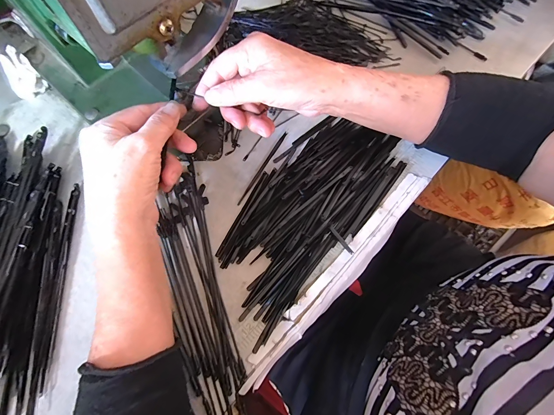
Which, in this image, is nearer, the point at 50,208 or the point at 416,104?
the point at 416,104

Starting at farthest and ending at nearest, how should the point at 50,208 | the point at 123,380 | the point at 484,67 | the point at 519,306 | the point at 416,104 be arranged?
the point at 484,67 > the point at 50,208 > the point at 416,104 > the point at 519,306 > the point at 123,380

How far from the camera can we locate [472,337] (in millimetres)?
214

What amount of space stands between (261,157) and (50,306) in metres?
0.244

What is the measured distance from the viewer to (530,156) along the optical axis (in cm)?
27.0

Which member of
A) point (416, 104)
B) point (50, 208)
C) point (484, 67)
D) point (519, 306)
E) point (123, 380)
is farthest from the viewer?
point (484, 67)

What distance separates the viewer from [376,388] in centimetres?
24.1

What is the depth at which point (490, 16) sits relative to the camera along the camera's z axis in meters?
0.366

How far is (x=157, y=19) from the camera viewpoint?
6.72 inches

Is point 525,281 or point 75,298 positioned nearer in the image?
point 525,281

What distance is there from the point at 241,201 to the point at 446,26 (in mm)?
334

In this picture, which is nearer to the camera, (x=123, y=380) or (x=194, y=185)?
(x=123, y=380)

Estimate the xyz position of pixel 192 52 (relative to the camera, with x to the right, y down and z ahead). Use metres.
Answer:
(-0.070, -0.129, 0.238)

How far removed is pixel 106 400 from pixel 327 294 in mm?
178

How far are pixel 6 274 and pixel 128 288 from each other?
16.5 centimetres

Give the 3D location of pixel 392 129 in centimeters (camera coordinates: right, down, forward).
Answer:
(11.2, -7.6, 28.0)

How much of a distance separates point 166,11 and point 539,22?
0.478 m

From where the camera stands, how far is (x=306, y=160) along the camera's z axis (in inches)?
11.72

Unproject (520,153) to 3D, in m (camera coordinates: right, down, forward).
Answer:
(0.231, -0.051, 0.273)

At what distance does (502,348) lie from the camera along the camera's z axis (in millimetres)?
195

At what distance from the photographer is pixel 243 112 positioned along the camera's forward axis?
267 mm

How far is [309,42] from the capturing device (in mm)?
355

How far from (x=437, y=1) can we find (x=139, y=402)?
1.606 feet
